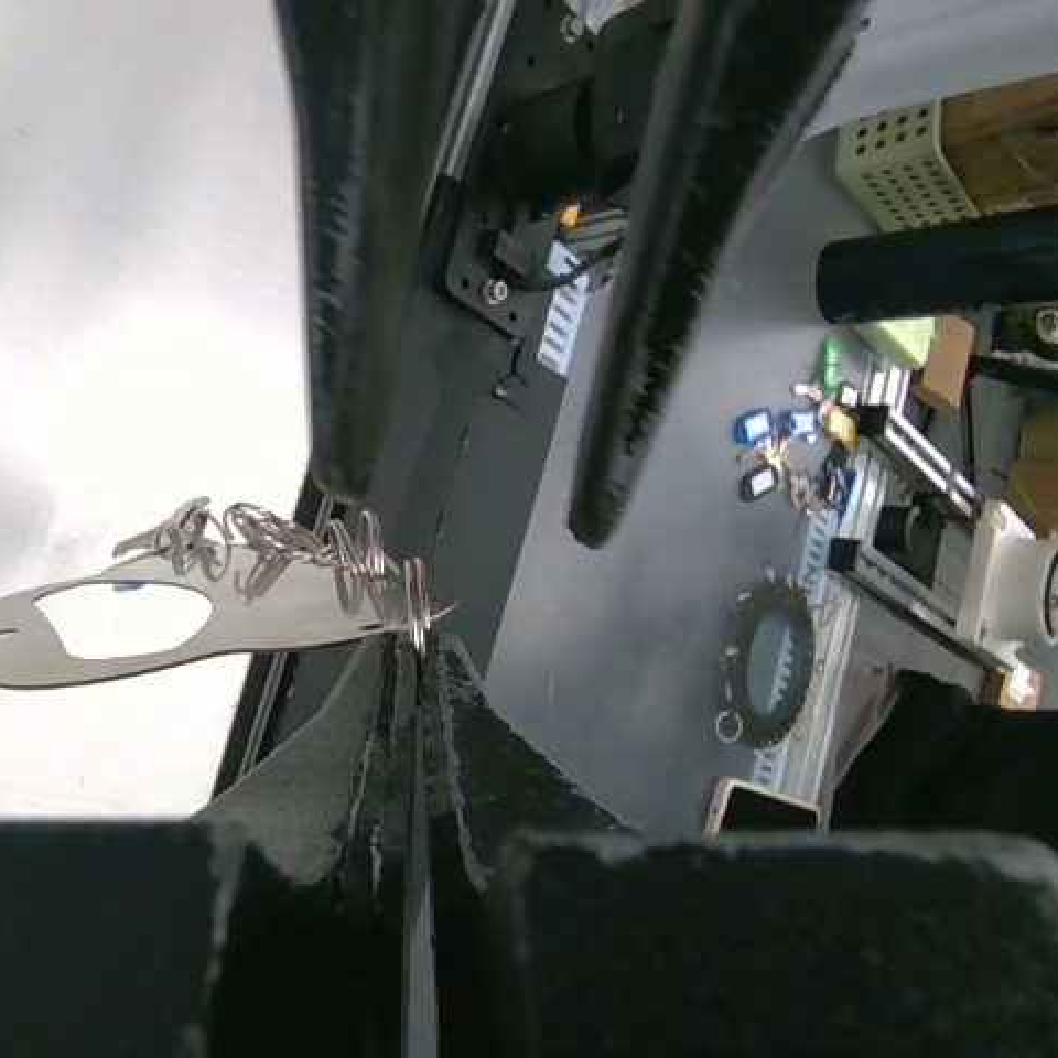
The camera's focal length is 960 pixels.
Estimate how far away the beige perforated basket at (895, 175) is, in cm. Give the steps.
Physical size ≈ 7.5 cm
Opposite edges: (847, 189), (944, 160)
Apparent size = sqrt((944 - 847)^2 + (189 - 160)^2) = 101 px
Distance = focal length * physical size / apparent size = 960 * 7.5 / 101 = 71.3 cm
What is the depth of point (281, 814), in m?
0.078
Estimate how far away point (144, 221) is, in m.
0.405
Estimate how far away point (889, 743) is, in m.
1.023
